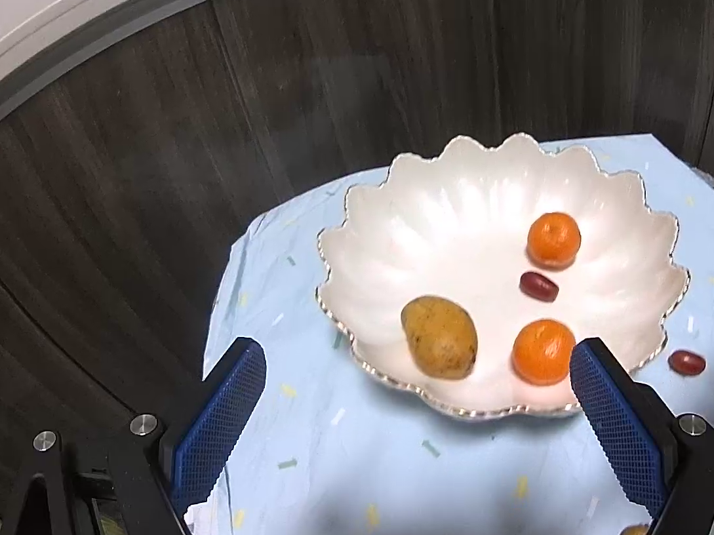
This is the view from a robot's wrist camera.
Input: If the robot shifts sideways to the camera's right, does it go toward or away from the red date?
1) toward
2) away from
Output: 1)
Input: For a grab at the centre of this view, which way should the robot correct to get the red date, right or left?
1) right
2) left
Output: 1)
